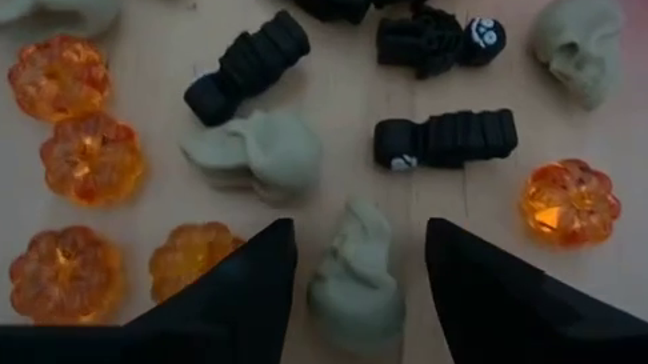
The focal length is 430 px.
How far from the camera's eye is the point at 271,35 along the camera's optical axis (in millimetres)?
107

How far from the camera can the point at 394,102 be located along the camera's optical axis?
0.121 meters

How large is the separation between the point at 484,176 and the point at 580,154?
0.098ft

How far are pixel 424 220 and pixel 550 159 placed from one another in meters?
0.041

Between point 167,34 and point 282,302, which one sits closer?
point 282,302

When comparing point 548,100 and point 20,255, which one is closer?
point 20,255

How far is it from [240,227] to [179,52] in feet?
0.169

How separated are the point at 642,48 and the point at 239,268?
0.451 feet

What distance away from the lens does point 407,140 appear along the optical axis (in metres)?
0.110

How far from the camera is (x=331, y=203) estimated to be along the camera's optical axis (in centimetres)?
11.4

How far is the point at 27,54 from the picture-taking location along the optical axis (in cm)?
10.3

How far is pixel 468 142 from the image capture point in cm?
10.7

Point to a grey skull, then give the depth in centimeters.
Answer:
[355,280], 10.4 centimeters

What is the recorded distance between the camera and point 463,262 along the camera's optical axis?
85 mm

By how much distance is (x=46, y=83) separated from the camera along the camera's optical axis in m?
0.103

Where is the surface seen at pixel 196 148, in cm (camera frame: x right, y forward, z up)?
(-2.9, 9.9, 0.8)

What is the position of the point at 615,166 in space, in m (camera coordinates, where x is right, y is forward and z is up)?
(0.082, 0.123, 0.005)
